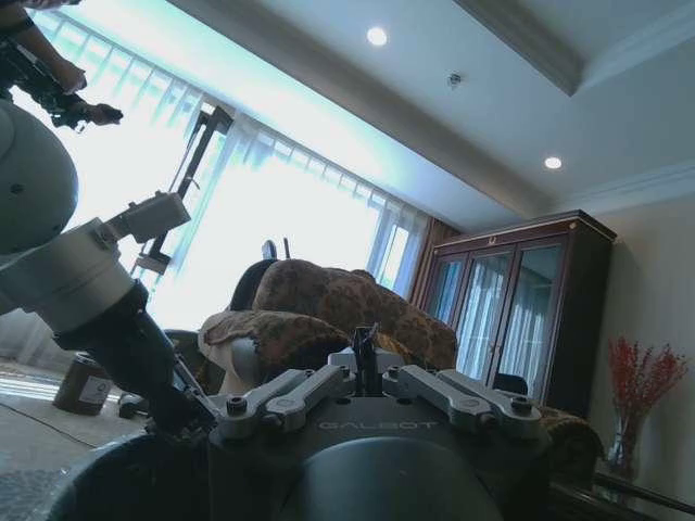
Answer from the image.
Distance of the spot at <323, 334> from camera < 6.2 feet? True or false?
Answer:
True.
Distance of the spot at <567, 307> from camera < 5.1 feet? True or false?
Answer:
False.
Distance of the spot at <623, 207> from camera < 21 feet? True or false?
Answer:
True.
